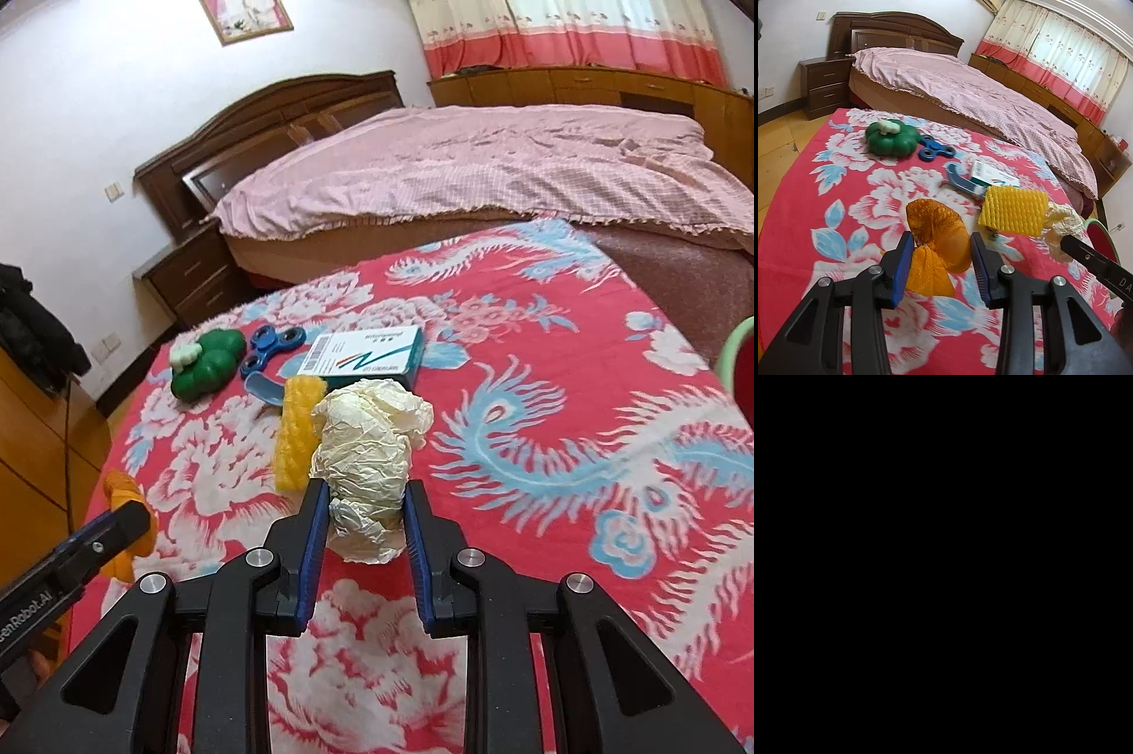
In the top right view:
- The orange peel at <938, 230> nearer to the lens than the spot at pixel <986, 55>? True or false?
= true
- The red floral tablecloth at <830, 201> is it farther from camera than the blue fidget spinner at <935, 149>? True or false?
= false
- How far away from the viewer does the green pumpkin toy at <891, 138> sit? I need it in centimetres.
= 25.4
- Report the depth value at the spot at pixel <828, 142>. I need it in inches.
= 9.6
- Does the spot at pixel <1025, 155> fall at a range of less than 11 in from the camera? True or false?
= false
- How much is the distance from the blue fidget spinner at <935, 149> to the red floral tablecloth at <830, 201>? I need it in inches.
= 7.5
